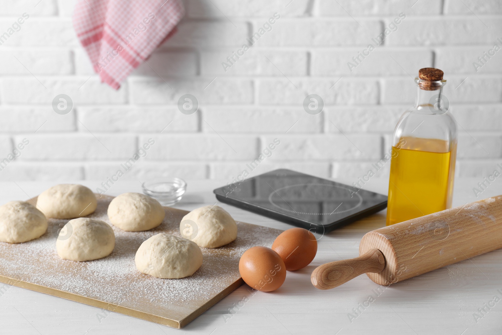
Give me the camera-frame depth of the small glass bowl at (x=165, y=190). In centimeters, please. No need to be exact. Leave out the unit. 102
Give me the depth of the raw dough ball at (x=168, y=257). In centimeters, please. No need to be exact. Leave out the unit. 75
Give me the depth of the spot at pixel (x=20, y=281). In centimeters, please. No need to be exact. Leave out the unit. 75
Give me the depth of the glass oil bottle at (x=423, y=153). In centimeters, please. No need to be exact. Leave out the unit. 83
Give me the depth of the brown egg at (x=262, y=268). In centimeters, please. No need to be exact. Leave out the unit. 73
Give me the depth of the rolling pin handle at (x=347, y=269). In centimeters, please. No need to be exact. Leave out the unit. 71
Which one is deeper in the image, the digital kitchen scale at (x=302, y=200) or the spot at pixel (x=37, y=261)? digital kitchen scale at (x=302, y=200)
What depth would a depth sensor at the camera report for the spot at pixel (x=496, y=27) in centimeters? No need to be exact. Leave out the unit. 136
